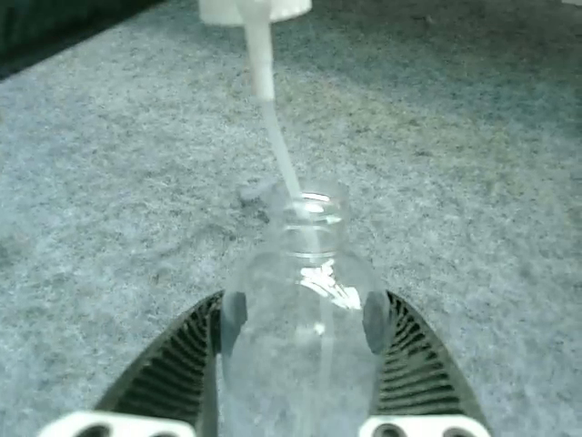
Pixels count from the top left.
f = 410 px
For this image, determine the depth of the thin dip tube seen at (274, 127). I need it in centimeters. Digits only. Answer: 26.2
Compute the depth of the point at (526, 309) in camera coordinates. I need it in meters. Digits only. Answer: 0.191
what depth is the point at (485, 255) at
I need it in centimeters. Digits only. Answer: 20.8
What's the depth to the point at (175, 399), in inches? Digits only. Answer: 3.2
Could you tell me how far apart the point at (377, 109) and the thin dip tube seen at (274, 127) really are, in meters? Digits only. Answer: 0.070
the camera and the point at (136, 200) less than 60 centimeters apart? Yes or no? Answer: yes
